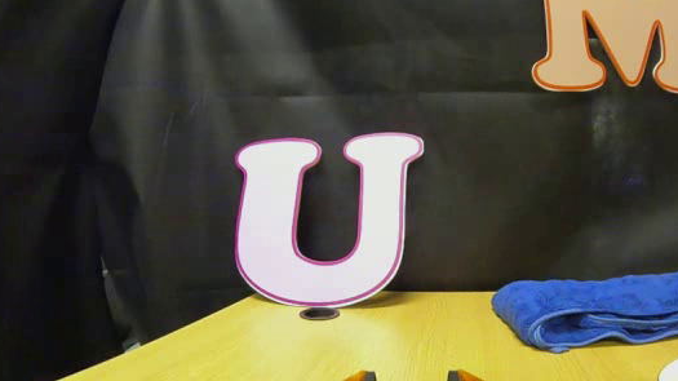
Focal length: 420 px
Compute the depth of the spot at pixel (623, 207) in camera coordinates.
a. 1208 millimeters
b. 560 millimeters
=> b
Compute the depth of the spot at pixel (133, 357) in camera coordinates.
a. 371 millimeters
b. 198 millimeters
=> a
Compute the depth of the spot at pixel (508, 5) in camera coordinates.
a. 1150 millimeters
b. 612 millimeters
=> b
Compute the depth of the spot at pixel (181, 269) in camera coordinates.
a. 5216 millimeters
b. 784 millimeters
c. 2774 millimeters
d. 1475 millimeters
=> b
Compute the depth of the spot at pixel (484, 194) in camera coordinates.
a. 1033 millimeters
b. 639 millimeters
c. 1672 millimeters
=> b
